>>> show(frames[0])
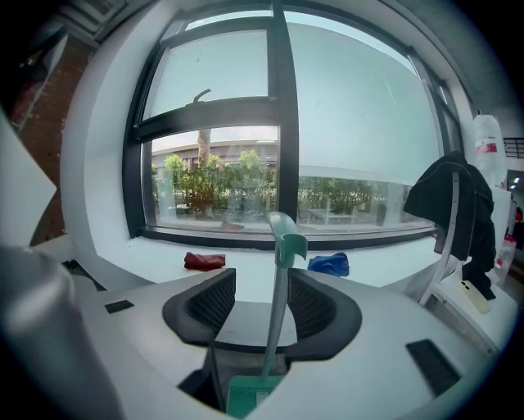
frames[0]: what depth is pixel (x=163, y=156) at ~60.2 centimeters
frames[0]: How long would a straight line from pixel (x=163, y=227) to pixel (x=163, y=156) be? ~43.5 centimeters
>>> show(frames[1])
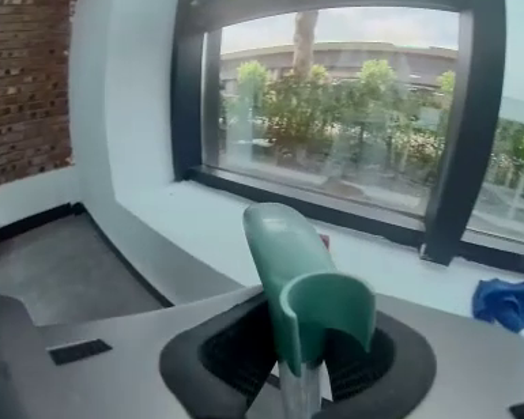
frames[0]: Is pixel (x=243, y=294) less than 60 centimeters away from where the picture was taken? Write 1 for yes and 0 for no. 1
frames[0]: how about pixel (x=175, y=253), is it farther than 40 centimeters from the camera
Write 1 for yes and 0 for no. 1
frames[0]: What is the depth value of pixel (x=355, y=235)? ~59.3 centimeters
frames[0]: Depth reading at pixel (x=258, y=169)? ~60.1 centimeters
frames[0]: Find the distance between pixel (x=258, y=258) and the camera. ~50.6 centimeters
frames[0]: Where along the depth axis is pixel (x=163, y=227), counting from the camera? ~63.7 centimeters
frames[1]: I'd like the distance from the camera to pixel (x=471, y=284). ~29.7 centimeters
